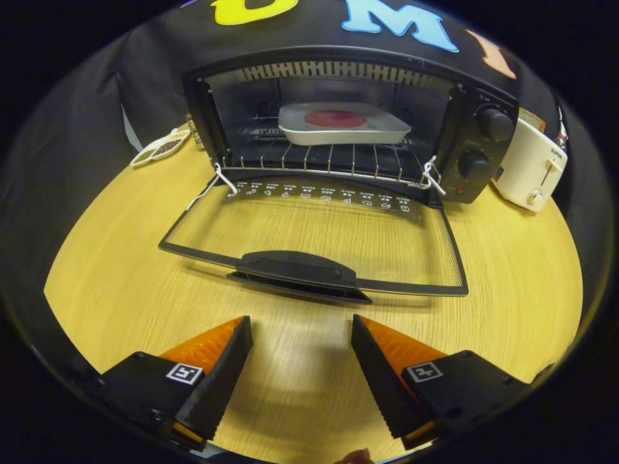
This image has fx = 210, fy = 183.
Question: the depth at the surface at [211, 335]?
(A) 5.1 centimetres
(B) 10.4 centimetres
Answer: B

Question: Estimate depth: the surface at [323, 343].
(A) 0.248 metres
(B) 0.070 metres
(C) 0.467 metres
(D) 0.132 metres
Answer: D

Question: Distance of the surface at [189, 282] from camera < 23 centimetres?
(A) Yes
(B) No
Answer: A

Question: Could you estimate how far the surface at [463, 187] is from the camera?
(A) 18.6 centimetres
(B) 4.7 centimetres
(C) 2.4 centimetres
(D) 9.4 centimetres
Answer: A

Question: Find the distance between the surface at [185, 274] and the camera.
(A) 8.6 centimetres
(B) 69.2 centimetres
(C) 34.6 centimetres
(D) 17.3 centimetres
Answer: D

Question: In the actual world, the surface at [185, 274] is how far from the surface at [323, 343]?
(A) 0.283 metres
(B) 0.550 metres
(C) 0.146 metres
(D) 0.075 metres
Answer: C

